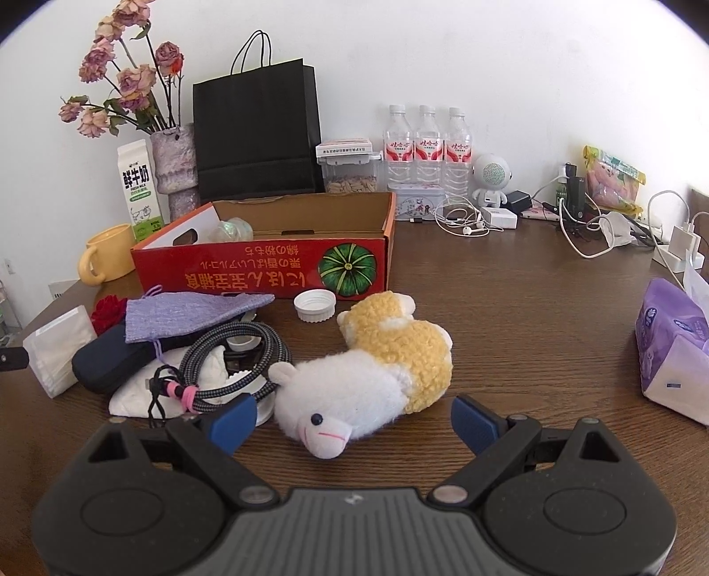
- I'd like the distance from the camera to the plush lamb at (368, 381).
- 7.3 inches.
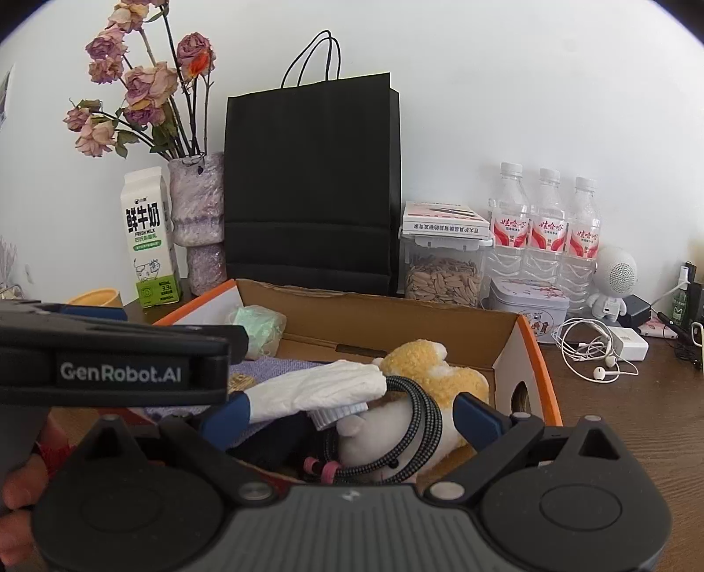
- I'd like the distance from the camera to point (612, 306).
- 15.9 inches.
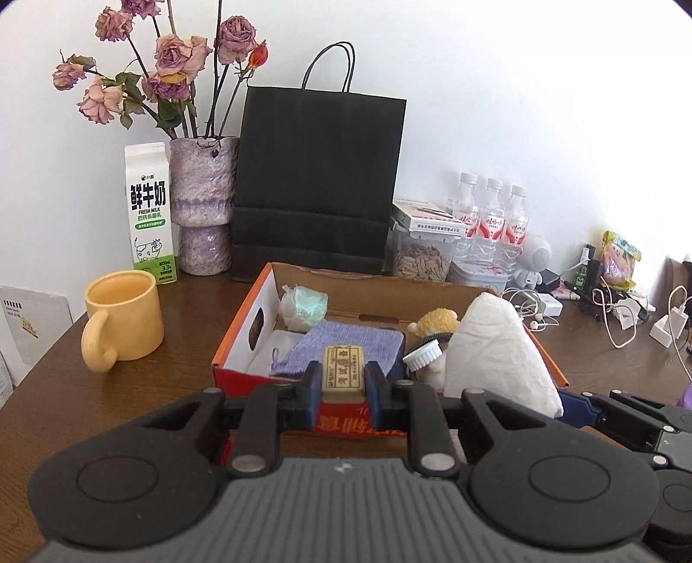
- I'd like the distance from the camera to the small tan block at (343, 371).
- 5.1 inches.
